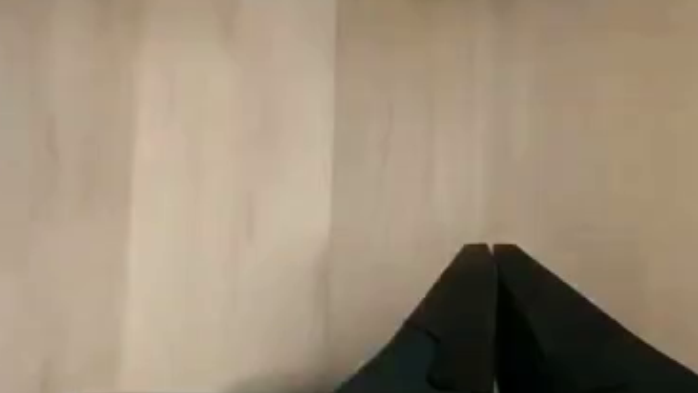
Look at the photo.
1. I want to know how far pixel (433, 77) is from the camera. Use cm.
28.9 cm from the camera.
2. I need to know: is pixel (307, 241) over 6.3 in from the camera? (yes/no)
Yes.
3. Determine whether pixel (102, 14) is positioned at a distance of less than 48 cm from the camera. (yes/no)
Yes.
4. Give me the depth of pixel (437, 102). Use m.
Somewhere near 0.288 m.
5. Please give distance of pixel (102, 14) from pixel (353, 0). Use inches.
roughly 4.8 in
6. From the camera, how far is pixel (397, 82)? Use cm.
The depth is 29.1 cm.
